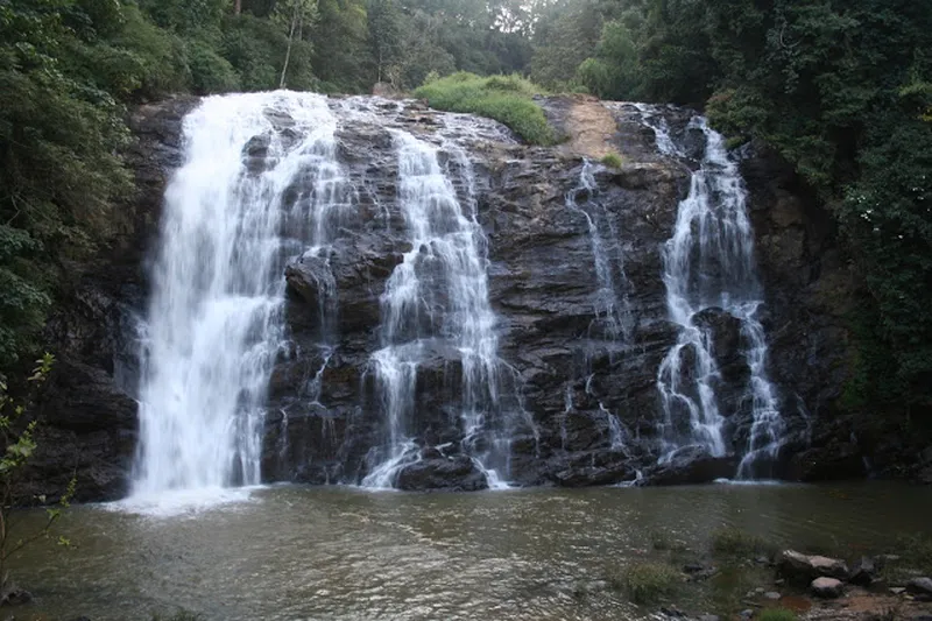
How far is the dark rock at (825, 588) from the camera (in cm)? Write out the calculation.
Endpoints: (810, 585), (843, 590)
Real span ≈ 37.5 cm
Span in pixels = √((843 - 810)² + (590 - 585)²) = 33 px
Focal length ≈ 760 px
Depth = focal length · real span / span in pixels = 760 · 37.5 / 33 = 863.6 cm
